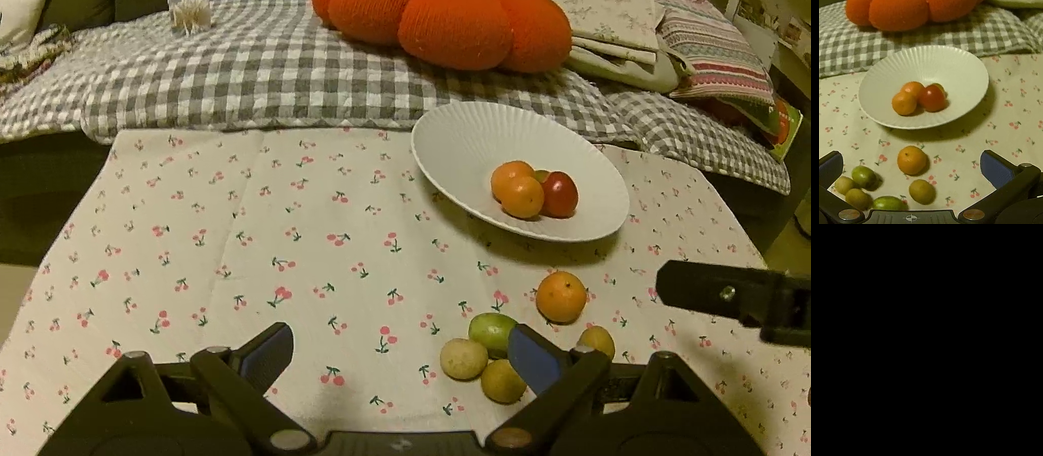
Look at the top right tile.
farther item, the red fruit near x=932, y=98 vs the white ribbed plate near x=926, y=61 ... the white ribbed plate
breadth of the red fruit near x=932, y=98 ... 4.1 cm
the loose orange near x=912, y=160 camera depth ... 24.9 cm
